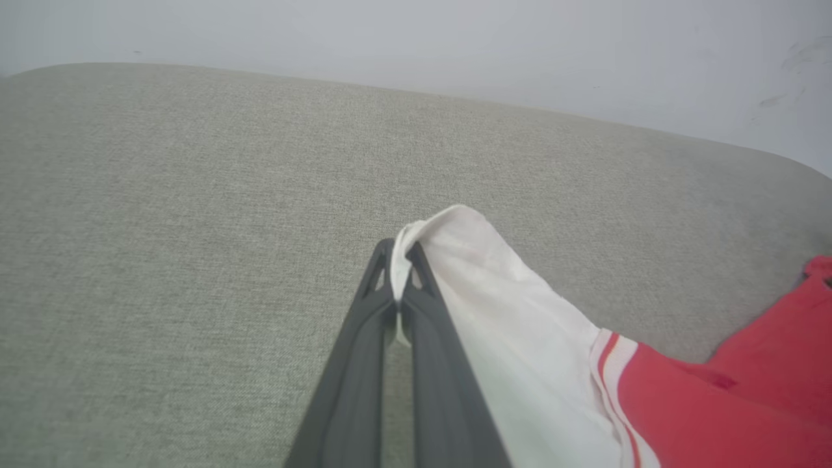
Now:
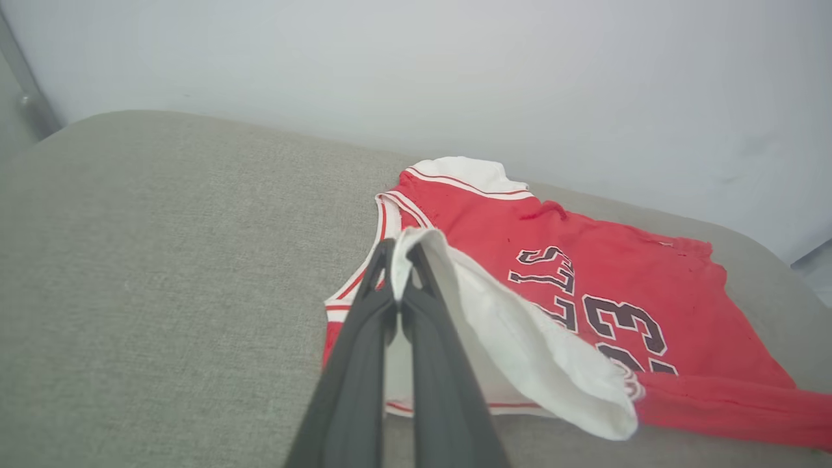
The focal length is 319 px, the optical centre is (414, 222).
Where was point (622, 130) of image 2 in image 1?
[644, 45]
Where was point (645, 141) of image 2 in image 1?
[671, 57]
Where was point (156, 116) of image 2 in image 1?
[81, 65]
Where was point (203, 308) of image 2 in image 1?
[89, 274]
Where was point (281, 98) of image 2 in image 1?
[238, 42]
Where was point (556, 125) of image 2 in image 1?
[566, 44]
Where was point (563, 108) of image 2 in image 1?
[572, 21]
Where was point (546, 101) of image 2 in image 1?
[552, 14]
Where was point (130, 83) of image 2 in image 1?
[72, 45]
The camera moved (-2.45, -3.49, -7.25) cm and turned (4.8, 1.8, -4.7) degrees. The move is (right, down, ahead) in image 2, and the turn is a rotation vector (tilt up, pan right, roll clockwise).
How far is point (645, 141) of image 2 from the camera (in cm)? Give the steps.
In image 1: (671, 57)
Lens distortion: too large to triangulate
Depth by eye: about 62.2 cm
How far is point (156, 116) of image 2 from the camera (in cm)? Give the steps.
In image 1: (81, 65)
Lens distortion: too large to triangulate
Depth by eye: about 39.4 cm
